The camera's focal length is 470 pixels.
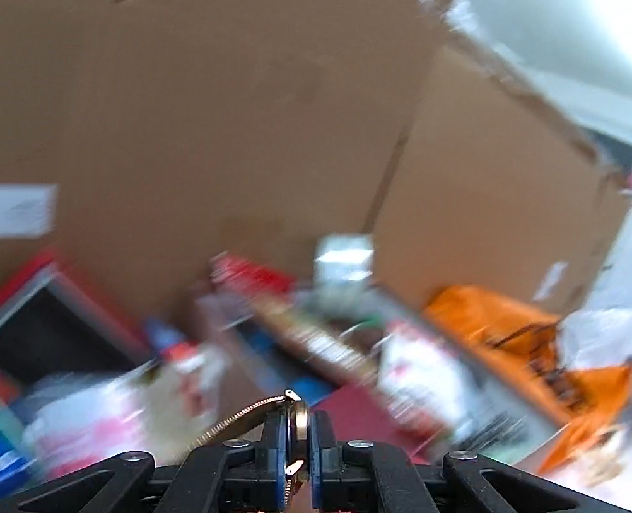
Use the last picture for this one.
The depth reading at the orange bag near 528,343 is 75.7 centimetres.
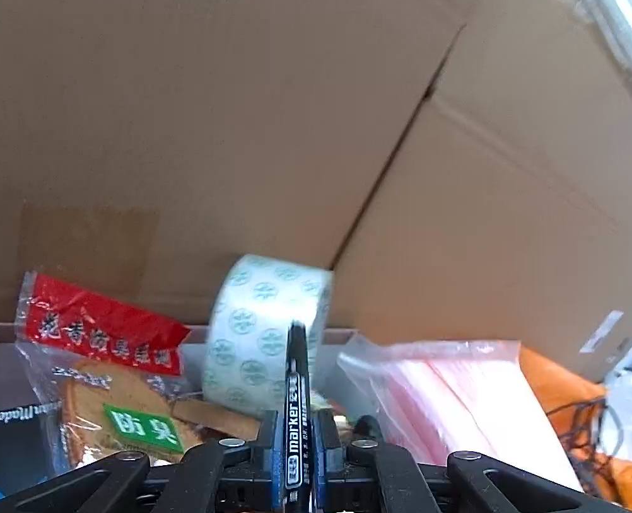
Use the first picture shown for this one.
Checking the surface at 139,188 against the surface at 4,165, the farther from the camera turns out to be the surface at 139,188.
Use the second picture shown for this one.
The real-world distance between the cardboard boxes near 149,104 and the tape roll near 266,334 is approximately 11.8 centimetres.
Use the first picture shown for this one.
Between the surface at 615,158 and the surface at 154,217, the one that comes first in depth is the surface at 154,217.
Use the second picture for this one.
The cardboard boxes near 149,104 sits 19.5 centimetres from the camera.
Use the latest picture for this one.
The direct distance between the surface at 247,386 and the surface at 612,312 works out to 68.2 centimetres.
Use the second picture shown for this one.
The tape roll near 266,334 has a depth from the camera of 21.2 centimetres.
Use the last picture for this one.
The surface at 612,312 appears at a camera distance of 65.7 centimetres.
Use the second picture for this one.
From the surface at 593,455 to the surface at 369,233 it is 50.0 centimetres.
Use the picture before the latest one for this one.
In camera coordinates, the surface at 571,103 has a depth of 267.9 centimetres.
